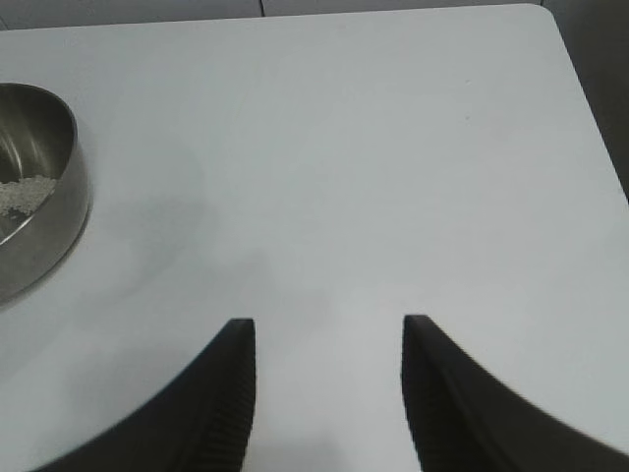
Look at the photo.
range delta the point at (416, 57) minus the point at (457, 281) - 149 mm
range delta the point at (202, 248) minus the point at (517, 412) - 294 mm
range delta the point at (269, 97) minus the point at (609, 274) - 129 mm
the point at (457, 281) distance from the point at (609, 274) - 101 mm
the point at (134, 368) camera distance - 321 mm
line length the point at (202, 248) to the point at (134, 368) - 95 mm
